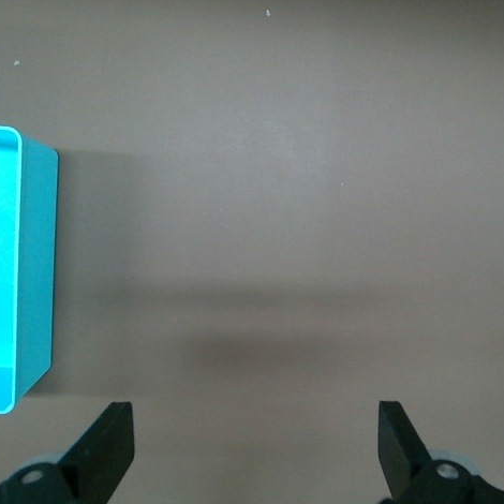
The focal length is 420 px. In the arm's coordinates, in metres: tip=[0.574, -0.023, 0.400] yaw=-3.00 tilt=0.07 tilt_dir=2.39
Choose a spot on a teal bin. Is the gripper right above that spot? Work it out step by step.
Teal bin: pixel (33, 268)
Spot straight below the gripper: (263, 255)
Error right in the image ≈ -0.271 m
Error up in the image ≈ 0.002 m
Image right, in the arm's axes = (cos(yaw), sin(yaw)) = (cos(-3.00), sin(-3.00)) = (-0.990, -0.141)
Image up, in the arm's axes = (-sin(yaw), cos(yaw)) = (0.141, -0.990)
Move = error right × image right + error up × image up = -0.271 × (-0.990, -0.141) + 0.002 × (0.141, -0.990) = (0.269, 0.036) m
Target = tip + move = (0.574, -0.023) + (0.269, 0.036) = (0.843, 0.013) m
Length of the move = √(0.269² + 0.036²) = 0.271 m
Lined up (within 0.02 m)? 0.271 ≥ 0.02, so no
